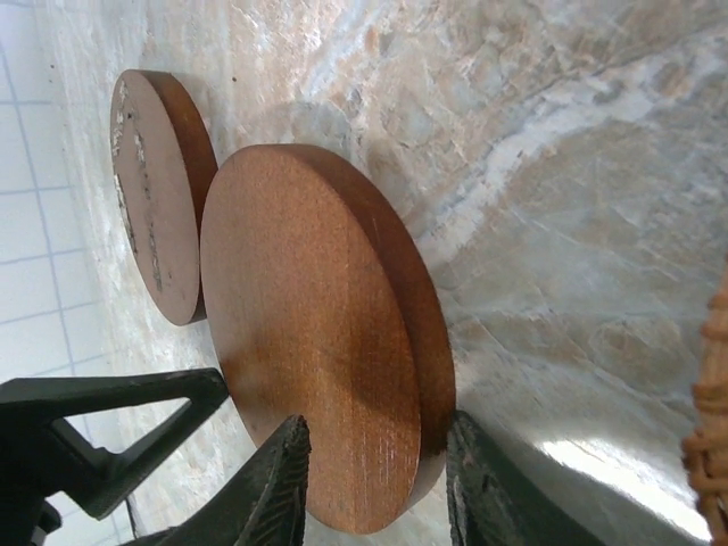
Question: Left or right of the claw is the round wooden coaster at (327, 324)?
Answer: Left

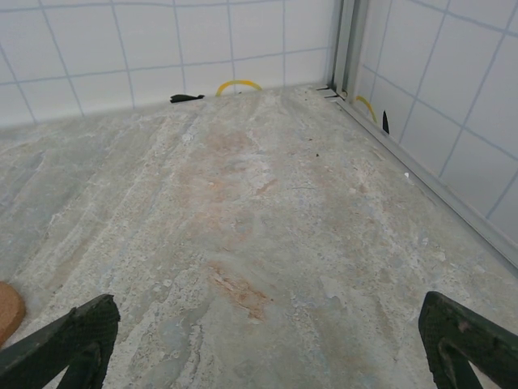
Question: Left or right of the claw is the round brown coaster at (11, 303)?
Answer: Left

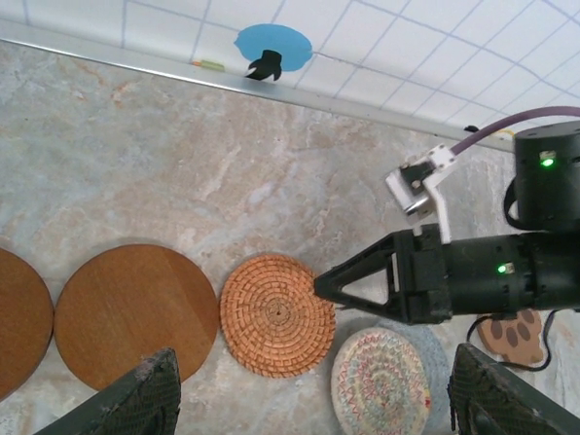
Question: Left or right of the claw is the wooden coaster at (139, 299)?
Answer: Left

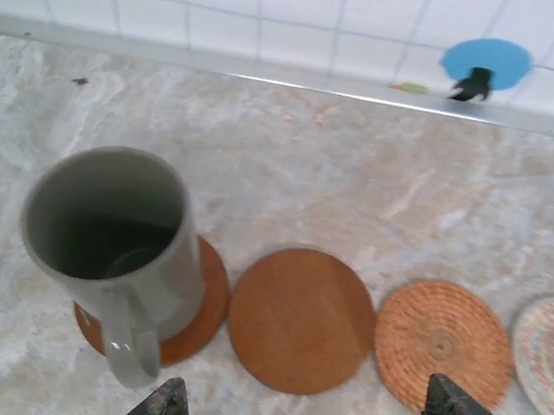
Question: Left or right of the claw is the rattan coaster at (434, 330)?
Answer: Right

